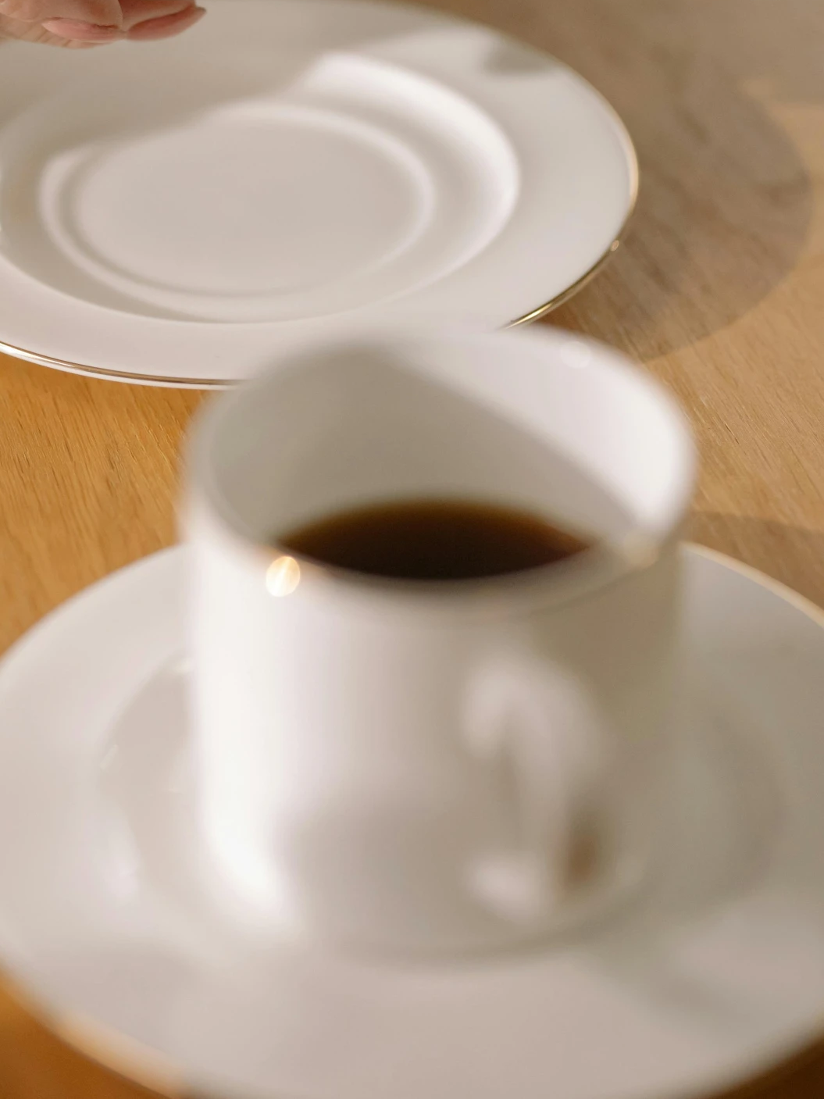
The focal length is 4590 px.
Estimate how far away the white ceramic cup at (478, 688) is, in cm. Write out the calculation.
Endpoints: (435, 332), (435, 959)
Real size ≈ 9.8 cm
Size in pixels = 959 − 332 = 627 px
Distance = focal length × real size / size in pixels = 4590 × 9.8 / 627 = 71.7 cm
